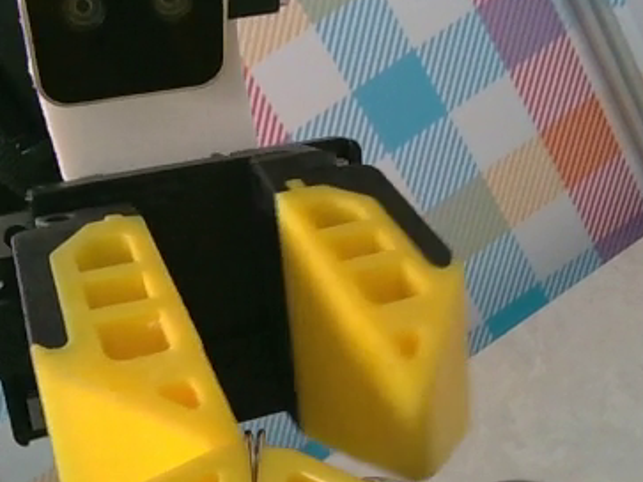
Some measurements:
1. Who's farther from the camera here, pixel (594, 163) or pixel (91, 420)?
pixel (594, 163)
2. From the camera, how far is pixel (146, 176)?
about 6.2 inches
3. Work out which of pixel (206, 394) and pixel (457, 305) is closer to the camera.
pixel (206, 394)
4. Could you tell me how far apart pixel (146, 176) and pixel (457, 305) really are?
about 3.0 inches
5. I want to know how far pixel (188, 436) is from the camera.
about 3.6 inches
